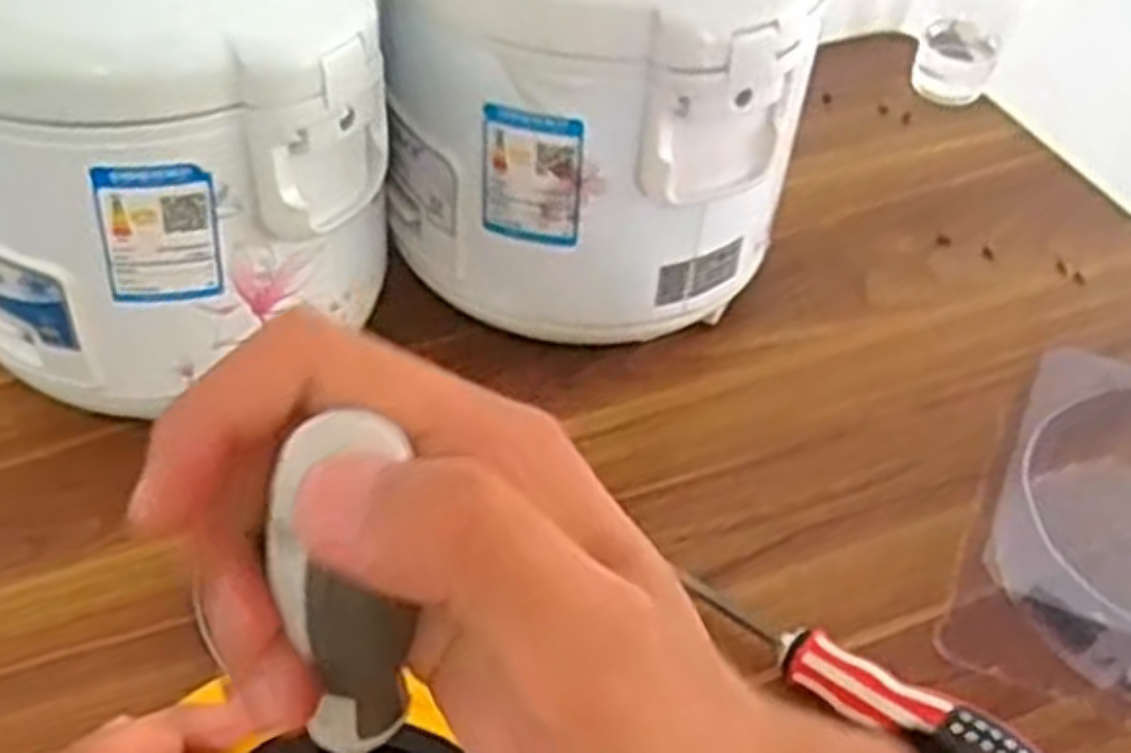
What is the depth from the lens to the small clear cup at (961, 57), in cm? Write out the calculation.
Opposite edges: (912, 63), (998, 63)
Physical span across the line of sight ≈ 5.7 cm
Span in the image = 998 - 912 = 86 px
Focal length ≈ 1250 px
Depth = focal length × physical span / span in the image = 1250 × 5.7 / 86 = 82.8 cm
